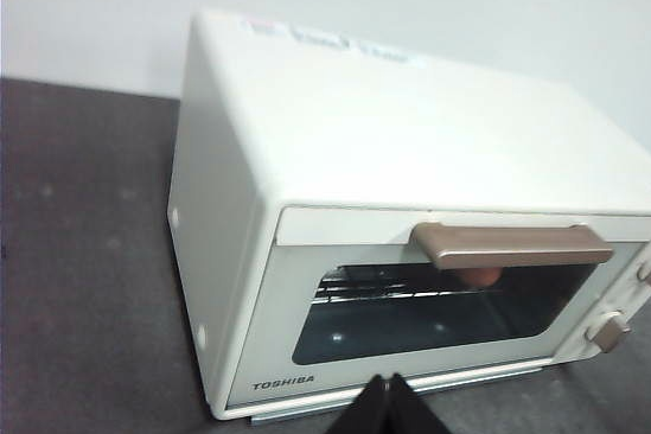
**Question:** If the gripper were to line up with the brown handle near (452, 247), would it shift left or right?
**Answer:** right

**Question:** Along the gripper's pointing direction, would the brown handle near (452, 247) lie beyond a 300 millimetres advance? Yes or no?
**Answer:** No.

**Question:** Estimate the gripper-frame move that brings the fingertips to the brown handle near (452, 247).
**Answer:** Right 32 millimetres, down 21 millimetres, forward 158 millimetres.

